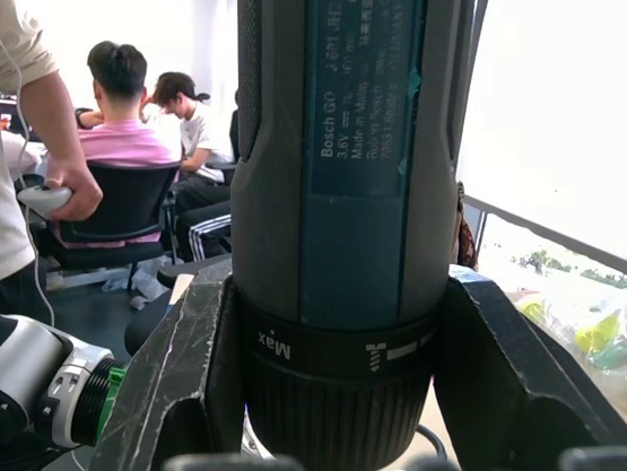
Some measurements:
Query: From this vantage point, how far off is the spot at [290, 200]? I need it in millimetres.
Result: About 64 millimetres.
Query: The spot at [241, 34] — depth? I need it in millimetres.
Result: 64 millimetres from the camera.
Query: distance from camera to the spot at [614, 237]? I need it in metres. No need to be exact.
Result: About 0.94 metres from the camera.
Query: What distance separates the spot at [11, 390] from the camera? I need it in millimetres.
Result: I'd say 265 millimetres.
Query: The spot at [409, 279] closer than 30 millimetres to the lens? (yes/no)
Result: No
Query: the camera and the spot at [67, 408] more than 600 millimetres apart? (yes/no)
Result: No
